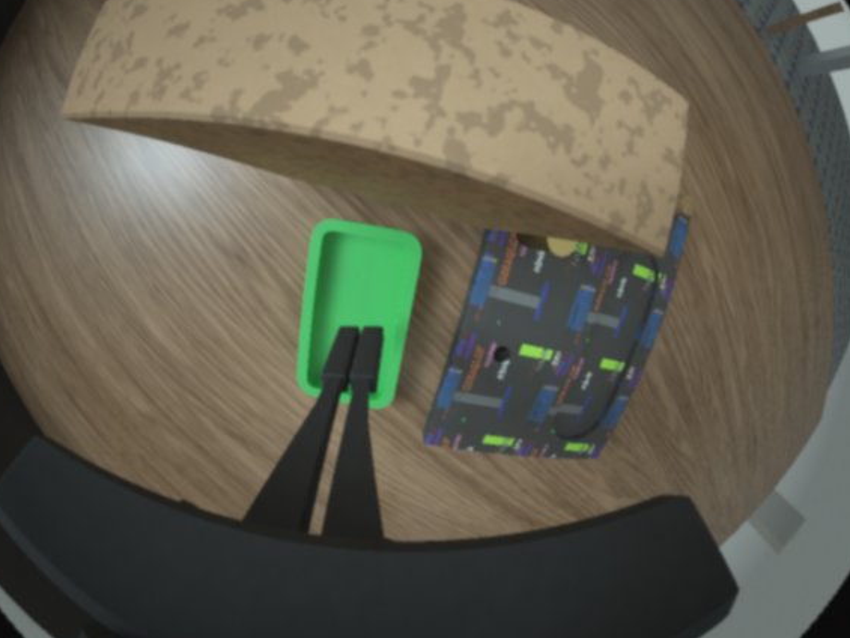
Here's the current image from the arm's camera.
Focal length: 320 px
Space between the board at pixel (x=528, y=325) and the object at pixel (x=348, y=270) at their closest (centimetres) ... 2.5
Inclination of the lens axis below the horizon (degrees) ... 72
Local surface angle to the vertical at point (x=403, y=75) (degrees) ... 90
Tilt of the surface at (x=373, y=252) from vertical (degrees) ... 90
